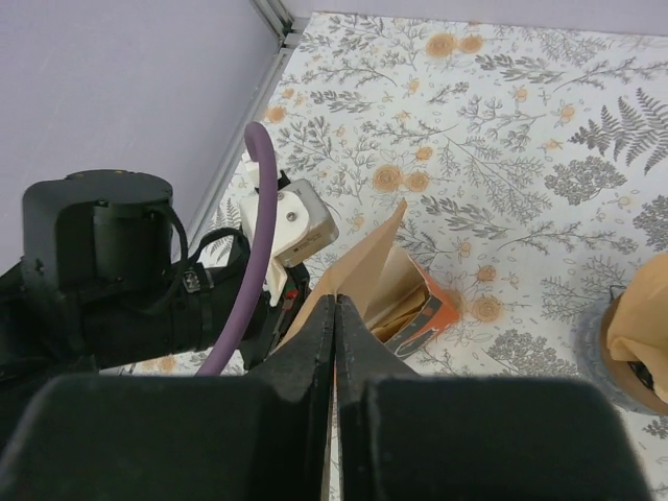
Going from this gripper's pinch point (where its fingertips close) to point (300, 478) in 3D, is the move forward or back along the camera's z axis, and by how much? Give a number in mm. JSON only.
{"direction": "back", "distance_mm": 93}

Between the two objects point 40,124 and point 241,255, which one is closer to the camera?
point 241,255

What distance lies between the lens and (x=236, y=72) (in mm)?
678

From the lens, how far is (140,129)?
0.574 metres

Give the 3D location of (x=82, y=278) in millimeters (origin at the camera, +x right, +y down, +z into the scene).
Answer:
(-130, 12, 206)

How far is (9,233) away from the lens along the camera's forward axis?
1.586 feet

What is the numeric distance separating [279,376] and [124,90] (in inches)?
23.09

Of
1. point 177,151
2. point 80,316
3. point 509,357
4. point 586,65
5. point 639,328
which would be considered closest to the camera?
point 80,316

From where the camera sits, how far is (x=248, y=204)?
25.6 centimetres

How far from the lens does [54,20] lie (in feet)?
1.477

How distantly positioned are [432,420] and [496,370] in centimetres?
43.3

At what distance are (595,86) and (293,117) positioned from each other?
0.394m

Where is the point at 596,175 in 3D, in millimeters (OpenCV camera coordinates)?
(277, -85, 434)

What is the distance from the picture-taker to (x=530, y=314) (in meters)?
0.423

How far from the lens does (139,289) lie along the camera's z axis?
0.232m

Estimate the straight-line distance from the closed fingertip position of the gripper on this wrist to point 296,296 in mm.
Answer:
131

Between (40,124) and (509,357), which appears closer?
(509,357)

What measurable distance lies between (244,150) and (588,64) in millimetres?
474

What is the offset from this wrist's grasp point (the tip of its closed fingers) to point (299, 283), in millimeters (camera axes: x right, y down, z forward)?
(-25, 0, 129)

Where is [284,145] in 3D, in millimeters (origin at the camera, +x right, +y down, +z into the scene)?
(-80, -163, 611)

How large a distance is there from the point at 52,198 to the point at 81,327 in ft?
0.227

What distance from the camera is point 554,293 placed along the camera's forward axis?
419 millimetres

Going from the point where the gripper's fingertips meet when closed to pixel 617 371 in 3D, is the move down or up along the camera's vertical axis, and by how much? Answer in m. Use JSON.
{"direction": "down", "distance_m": 0.065}

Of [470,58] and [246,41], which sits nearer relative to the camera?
[470,58]

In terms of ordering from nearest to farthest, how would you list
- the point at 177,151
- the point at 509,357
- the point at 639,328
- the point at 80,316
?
the point at 80,316, the point at 639,328, the point at 509,357, the point at 177,151

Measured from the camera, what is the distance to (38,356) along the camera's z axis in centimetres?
19.6

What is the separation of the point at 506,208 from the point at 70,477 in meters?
0.486
